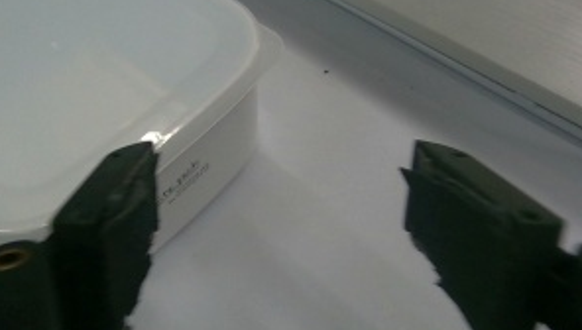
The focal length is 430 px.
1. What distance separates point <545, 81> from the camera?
7.7 inches
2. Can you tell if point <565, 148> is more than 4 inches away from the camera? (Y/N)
Y
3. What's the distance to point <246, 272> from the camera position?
6.4 inches
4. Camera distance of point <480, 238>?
3.2 inches
